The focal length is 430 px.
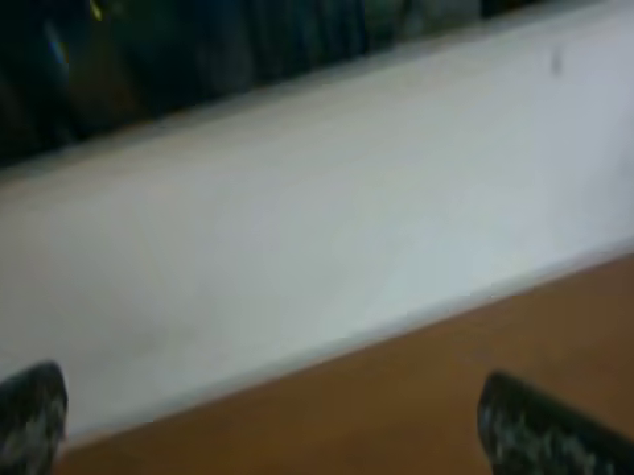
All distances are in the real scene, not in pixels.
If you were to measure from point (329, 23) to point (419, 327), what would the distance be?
465 mm

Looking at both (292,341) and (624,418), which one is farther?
(292,341)

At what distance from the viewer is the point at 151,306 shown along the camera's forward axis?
1.866 feet

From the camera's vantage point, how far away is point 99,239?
517 millimetres

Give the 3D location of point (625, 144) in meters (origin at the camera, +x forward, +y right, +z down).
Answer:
(0.672, 0.456, -0.138)

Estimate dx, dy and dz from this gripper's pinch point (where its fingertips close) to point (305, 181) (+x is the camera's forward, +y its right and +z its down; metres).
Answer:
(0.466, -0.007, -0.107)

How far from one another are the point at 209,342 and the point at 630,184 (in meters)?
0.692

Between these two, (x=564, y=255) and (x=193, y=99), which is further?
(x=564, y=255)

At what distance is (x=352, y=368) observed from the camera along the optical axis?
64.4cm

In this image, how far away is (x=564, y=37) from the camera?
58.3 centimetres

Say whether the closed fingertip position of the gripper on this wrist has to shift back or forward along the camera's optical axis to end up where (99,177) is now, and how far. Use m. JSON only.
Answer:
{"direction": "forward", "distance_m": 0.397}

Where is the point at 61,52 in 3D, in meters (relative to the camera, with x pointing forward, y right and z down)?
(0.480, -0.302, -0.220)

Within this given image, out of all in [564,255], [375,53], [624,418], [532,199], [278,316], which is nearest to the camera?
[624,418]

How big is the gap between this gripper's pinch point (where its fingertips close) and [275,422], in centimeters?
53.6

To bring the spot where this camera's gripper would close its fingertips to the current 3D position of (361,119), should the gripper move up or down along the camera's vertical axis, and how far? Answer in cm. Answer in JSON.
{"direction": "up", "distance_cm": 18.3}

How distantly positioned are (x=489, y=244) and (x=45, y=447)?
67.5cm

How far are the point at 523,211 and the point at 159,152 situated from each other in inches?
20.89

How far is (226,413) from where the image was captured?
61.3cm

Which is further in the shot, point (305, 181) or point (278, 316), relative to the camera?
point (278, 316)

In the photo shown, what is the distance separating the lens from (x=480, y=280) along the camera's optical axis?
69.9cm

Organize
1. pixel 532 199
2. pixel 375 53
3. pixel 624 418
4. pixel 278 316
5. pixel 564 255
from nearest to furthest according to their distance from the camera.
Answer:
1. pixel 624 418
2. pixel 375 53
3. pixel 278 316
4. pixel 532 199
5. pixel 564 255

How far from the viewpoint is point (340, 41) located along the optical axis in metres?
0.559

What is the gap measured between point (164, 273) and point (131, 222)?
0.082 meters

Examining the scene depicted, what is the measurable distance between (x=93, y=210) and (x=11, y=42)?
0.211m

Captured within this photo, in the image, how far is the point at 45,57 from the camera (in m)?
0.477

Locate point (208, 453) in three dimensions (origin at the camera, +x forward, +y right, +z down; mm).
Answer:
(558, -145, 288)

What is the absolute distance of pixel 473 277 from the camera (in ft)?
2.274
